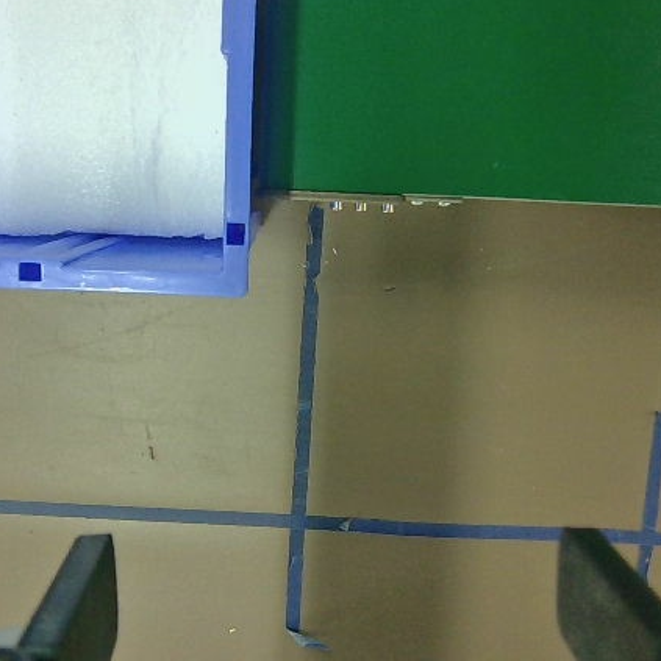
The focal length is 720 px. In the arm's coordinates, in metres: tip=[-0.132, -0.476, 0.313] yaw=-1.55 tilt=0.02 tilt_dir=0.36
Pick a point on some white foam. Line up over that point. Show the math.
White foam: pixel (91, 63)
Spot straight below the gripper: (299, 328)
Gap right in the picture ≈ -0.121 m
Gap up in the picture ≈ 0.165 m
Picture right, in the arm's axes = (cos(yaw), sin(yaw)) = (cos(-1.55), sin(-1.55)) = (0.021, -1.000)
Picture up, in the arm's axes = (-sin(yaw), cos(yaw)) = (1.000, 0.021)
Move = gap right * picture right + gap up * picture up = -0.121 * (0.021, -1.000) + 0.165 * (1.000, 0.021) = (0.162, 0.124) m
Target = tip + move = (-0.132, -0.476) + (0.162, 0.124) = (0.030, -0.352) m
Length of the move = sqrt(0.162^2 + 0.124^2) = 0.204 m
Already lined up (within 0.02 m)? 0.204 >= 0.02, so no
